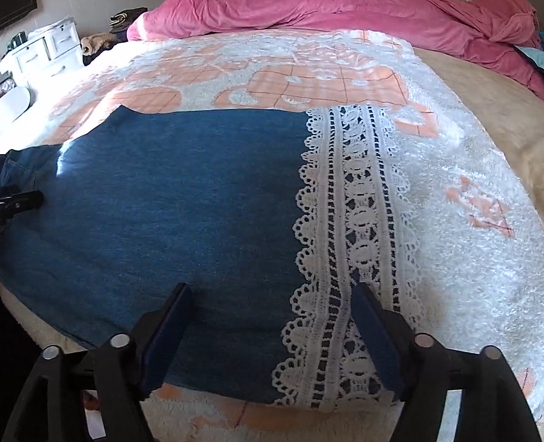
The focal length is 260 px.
Input: Does the point at (x=140, y=18) fall at a range of less than 17 in from the camera? (yes/no)
Output: no
Input: If I'm looking through this camera, how far away is the point at (x=252, y=314)?
Output: 4.2 in
Input: Say the depth of the point at (x=172, y=196).
Output: 6.3 in
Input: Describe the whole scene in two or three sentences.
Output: A dark blue piece of fabric with white lace strips is spread out on a surface covered with a pale cloth patterned in orange. Bright pink fabric lies along the far edge. Two black gripper fingers reach in from the bottom of the view.
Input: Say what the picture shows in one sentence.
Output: A gripper with black fingers is held over a dark blue cloth item trimmed with white lace, lying on a patterned sheet.
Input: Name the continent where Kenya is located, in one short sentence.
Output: Kenya is located in Africa.
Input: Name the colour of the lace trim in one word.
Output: White
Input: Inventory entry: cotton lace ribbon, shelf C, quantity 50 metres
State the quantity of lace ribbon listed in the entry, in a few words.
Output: 50 metres
Input: Camera-wise, the point at (x=163, y=120) or the point at (x=235, y=164), which is closer?
Output: the point at (x=235, y=164)
